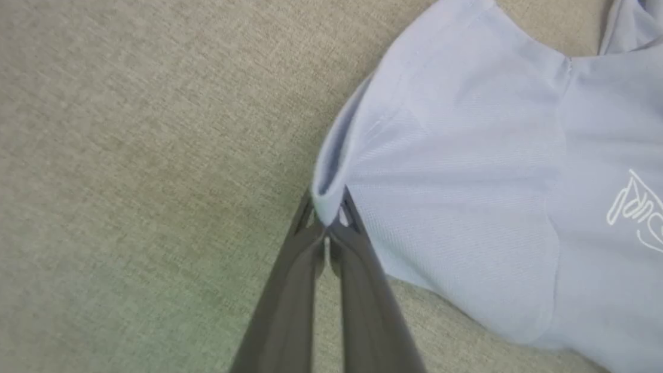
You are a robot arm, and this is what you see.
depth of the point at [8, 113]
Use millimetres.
~94 millimetres

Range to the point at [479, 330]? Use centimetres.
~14.2 centimetres

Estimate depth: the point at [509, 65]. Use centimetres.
~15.3 centimetres

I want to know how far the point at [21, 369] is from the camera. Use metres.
~0.091 metres

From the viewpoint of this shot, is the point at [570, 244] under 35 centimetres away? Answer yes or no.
yes

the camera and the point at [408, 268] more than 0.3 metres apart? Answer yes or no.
no

